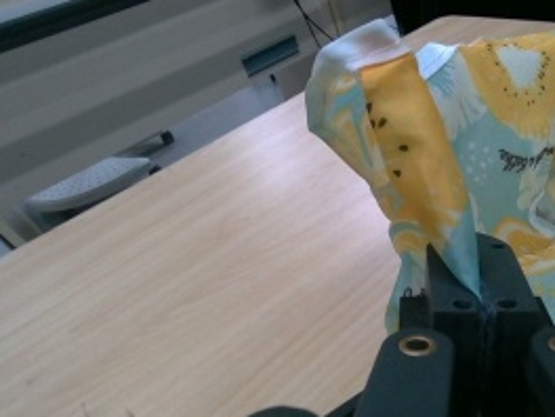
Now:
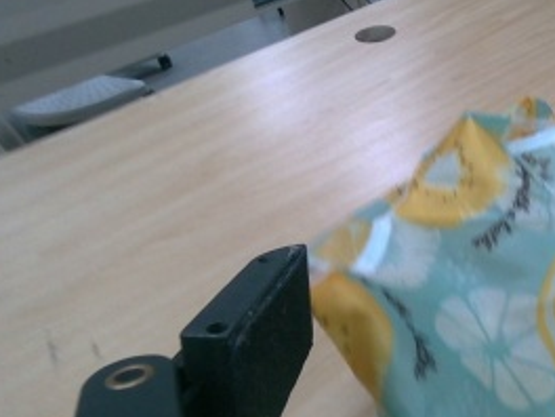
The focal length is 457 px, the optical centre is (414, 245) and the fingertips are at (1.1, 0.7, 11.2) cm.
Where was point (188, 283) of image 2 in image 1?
[214, 342]
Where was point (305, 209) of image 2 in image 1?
[319, 259]
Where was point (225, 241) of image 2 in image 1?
[246, 298]
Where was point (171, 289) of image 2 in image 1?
[198, 350]
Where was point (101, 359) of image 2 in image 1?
out of view
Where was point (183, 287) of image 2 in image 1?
[210, 347]
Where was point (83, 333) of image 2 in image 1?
[117, 403]
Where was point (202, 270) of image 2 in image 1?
[226, 328]
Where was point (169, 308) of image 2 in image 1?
[198, 368]
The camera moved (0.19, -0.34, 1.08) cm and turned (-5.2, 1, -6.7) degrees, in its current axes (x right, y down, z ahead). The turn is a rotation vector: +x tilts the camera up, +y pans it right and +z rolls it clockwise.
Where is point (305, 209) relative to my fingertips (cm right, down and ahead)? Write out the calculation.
In image 1: (319, 259)
Lens distortion: small
Corrected for the turn = (319, 259) rotated by (5.2, -1, 6.7) degrees = (312, 206)
Parallax in x = 312 - 305 = 7 px, too small to triangulate
Depth by eye ~ 32.8 cm
Right of the camera = (x - centre x) * depth / focal length = (305 - 414) * 32.8 / 457 = -7.8 cm
Down from the camera = (y - centre y) * depth / focal length = (209 - 245) * 32.8 / 457 = -2.6 cm
Offset = (right, down, depth) - fingertips = (-7.8, -2.6, 32.8) - (1.1, 0.7, 11.2) = (-8.9, -3.3, 21.6) cm
Between the fingers? no
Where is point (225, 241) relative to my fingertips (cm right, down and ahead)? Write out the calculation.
In image 1: (246, 298)
Lens distortion: small, but the point shifts too little to triangulate reliably
Depth by eye ~ 31.2 cm
Right of the camera = (x - centre x) * depth / focal length = (225 - 414) * 31.2 / 457 = -12.9 cm
Down from the camera = (y - centre y) * depth / focal length = (241 - 245) * 31.2 / 457 = -0.3 cm
Offset = (right, down, depth) - fingertips = (-12.9, -0.3, 31.2) - (1.1, 0.7, 11.2) = (-14.0, -1.0, 20.0) cm
Between the fingers? no
